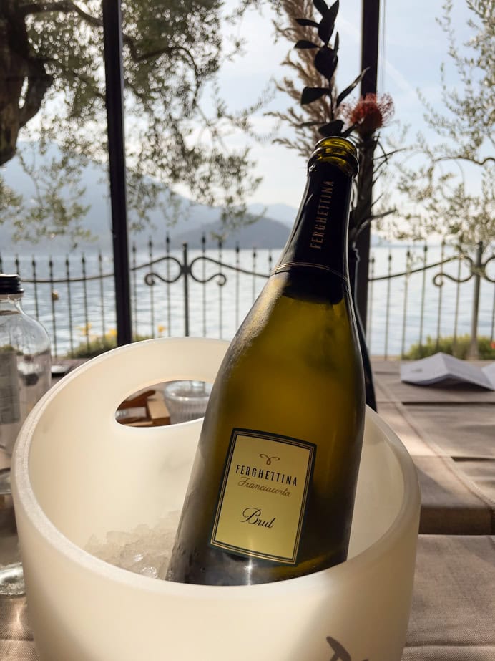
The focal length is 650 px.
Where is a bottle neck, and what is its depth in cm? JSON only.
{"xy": [321, 225], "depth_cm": 38.9}
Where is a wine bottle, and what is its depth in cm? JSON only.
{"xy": [285, 409], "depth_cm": 39.3}
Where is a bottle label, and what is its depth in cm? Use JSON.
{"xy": [264, 496], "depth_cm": 31.6}
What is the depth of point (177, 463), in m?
0.403
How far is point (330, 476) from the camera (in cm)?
36.5
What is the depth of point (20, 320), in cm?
43.2
